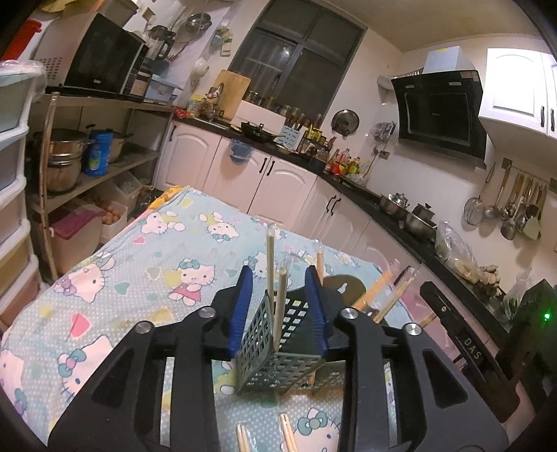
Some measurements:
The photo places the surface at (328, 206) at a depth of 1.38 m.
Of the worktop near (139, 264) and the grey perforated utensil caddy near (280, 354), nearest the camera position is the grey perforated utensil caddy.
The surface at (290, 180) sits 1.69 m from the camera.
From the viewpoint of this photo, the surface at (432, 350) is 0.05 m away.
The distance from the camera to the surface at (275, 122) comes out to 1.99 m.
